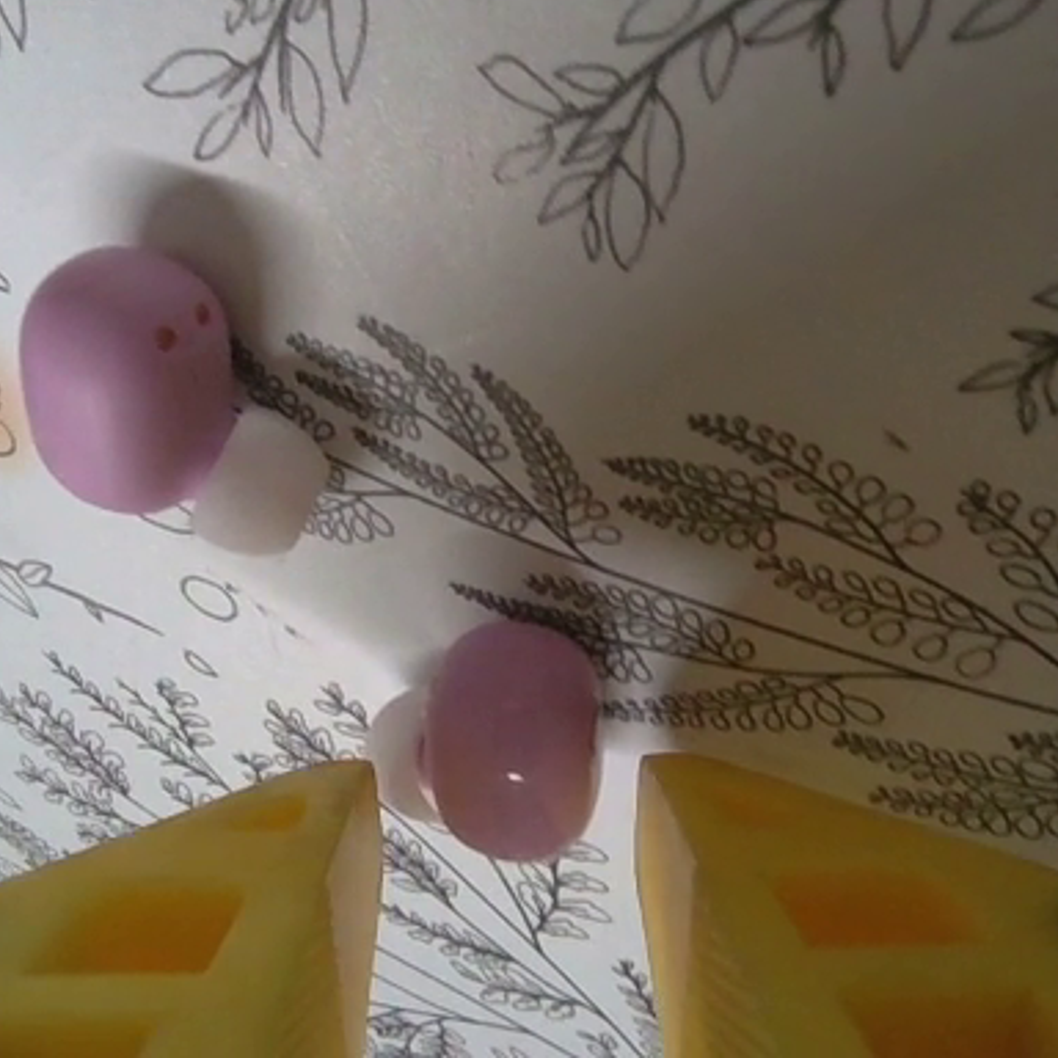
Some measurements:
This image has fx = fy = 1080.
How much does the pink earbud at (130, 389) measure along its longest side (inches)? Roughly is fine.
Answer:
1 in
